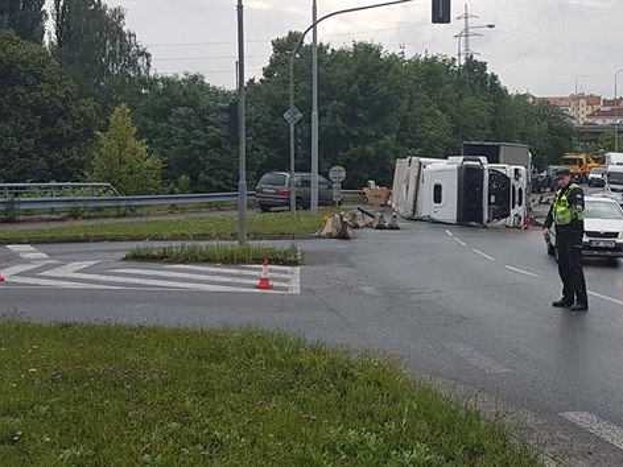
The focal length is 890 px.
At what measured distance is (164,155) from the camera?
46.2 meters

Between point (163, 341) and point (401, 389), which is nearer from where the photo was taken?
point (401, 389)

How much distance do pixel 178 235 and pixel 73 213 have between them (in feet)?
27.7

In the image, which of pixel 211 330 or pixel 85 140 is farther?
pixel 85 140

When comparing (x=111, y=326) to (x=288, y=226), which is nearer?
(x=111, y=326)

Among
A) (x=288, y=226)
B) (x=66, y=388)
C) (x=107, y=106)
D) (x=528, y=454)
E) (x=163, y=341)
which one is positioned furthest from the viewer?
(x=107, y=106)

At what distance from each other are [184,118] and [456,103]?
3100 cm

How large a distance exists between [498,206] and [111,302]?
21649 millimetres

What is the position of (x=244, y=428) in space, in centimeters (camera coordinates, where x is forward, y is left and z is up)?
(565, 42, -124)

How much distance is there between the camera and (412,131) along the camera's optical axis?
177 feet

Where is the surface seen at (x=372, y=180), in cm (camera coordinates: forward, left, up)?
(5066, -350, 305)

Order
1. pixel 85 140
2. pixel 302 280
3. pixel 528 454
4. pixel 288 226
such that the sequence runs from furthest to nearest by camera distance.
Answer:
pixel 85 140 → pixel 288 226 → pixel 302 280 → pixel 528 454

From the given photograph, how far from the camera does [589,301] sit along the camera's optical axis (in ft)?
43.5

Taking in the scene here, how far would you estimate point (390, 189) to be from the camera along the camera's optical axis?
154 feet

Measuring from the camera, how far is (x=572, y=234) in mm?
12248

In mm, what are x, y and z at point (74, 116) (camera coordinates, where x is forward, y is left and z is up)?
(51577, 13662, 6739)

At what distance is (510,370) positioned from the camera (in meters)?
8.48

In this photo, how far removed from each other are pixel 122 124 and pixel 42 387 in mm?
34304

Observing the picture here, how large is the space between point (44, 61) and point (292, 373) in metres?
46.9

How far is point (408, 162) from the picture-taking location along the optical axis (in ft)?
119

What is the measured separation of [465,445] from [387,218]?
25.5 meters

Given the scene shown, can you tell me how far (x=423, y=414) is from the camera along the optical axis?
6.07 meters

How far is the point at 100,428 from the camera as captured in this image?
18.3 feet
